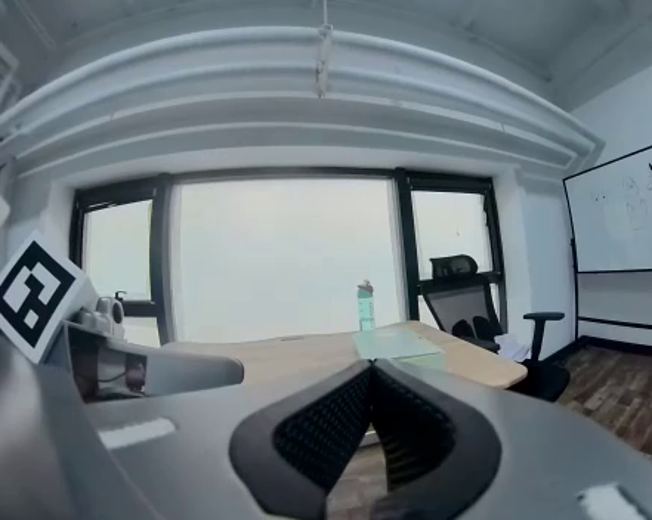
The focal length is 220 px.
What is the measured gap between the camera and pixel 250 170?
4.779ft

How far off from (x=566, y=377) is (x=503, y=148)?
1688 mm

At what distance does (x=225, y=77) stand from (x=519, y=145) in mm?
2140

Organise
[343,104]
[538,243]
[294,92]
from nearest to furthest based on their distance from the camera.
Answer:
[294,92] < [343,104] < [538,243]

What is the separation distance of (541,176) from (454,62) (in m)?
1.463

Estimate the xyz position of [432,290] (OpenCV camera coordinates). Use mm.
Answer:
(619, 186, 1205)

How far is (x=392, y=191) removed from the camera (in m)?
1.533

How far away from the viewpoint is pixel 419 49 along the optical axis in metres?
0.707

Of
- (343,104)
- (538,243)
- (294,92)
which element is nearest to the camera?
(294,92)

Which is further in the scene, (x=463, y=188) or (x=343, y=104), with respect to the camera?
(x=463, y=188)

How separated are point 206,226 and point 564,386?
2230mm

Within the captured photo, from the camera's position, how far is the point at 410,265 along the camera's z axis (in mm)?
1459

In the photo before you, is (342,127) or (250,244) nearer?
(342,127)

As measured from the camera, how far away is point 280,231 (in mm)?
1495

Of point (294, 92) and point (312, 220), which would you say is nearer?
point (294, 92)

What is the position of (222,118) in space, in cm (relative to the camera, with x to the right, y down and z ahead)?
(-64.3, -81.3, 116.7)

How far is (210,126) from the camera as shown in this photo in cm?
116.0

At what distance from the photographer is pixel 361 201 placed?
154.2 centimetres

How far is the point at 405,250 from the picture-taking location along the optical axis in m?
1.464

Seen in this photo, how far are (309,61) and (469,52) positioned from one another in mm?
1517

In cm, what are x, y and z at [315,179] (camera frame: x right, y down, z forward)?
(-8.4, -56.5, 153.1)

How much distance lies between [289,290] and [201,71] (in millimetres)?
1301

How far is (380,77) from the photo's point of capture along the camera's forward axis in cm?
89.3
